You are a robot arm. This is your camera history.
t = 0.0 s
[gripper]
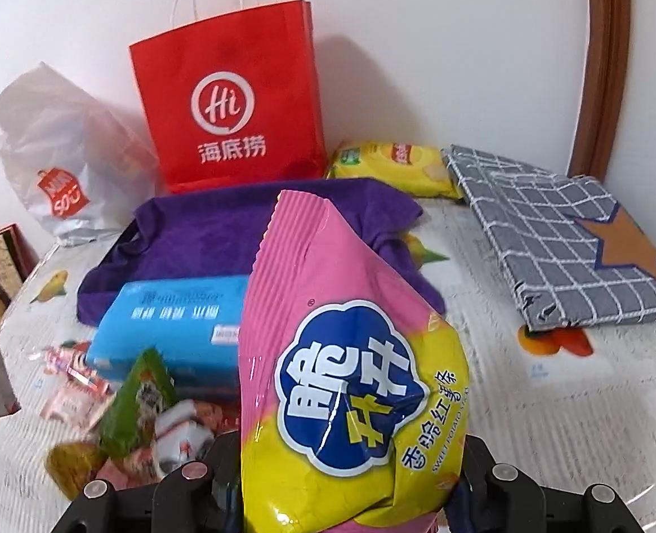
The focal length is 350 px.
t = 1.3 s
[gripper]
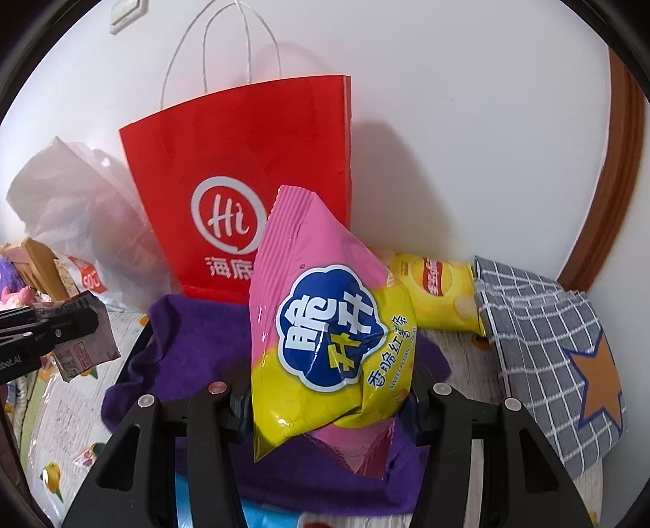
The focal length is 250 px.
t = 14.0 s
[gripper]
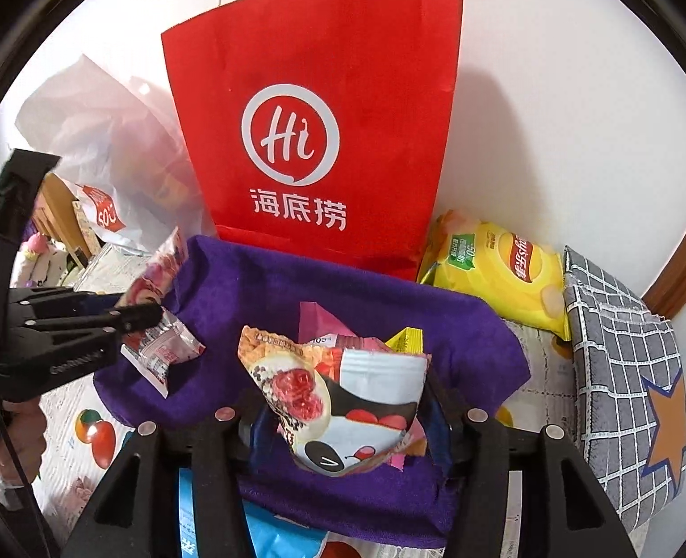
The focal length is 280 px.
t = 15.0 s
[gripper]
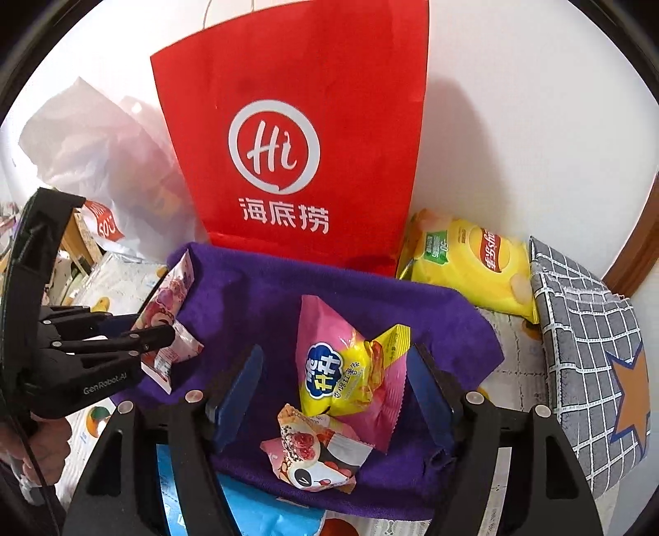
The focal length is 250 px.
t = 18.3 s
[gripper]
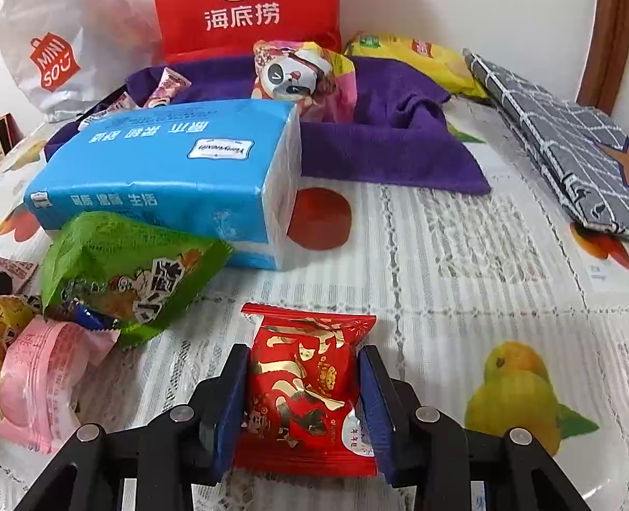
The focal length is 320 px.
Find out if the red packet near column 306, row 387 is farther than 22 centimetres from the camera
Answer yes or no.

No.

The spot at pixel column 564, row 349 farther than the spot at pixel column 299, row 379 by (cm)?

2.7

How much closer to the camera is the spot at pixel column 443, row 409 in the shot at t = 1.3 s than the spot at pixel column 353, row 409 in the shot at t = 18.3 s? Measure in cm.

2.9

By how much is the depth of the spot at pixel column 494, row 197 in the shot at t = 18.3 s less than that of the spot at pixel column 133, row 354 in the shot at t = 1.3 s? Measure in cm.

3.1

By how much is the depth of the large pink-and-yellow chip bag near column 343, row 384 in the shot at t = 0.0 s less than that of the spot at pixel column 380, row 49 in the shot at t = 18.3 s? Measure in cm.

25.7

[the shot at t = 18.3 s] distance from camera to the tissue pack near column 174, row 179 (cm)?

11.9

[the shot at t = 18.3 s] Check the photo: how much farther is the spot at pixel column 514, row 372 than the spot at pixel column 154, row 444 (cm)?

6.0

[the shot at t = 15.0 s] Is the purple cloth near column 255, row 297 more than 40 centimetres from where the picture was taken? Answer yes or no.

No.

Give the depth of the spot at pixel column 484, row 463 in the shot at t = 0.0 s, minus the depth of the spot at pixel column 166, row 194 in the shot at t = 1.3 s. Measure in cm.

-12.9

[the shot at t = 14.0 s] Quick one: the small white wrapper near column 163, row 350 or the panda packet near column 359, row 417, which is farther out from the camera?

small white wrapper

